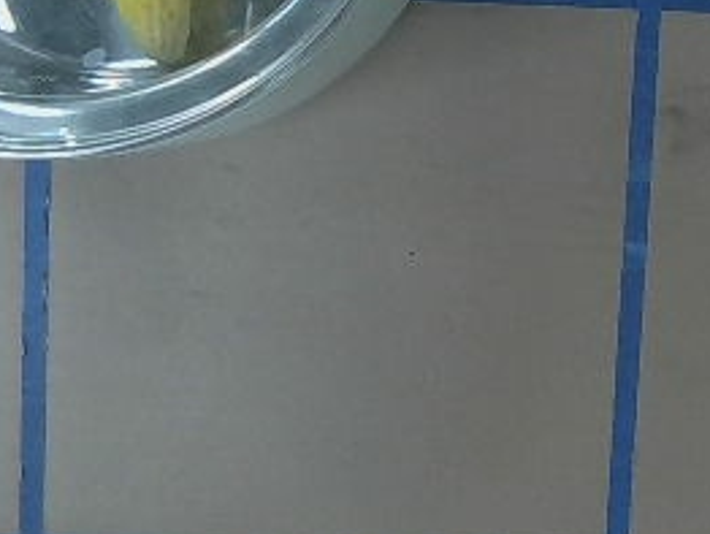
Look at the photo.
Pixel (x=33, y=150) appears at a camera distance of thirty-nine centimetres.
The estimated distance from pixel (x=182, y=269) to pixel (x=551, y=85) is seventeen centimetres.
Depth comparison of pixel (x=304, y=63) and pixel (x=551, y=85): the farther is pixel (x=551, y=85).
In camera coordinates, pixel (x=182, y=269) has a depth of fifty-three centimetres.
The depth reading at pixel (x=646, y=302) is fifty-one centimetres.
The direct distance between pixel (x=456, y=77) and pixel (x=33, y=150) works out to eighteen centimetres.
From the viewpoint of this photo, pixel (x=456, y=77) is fifty centimetres away.
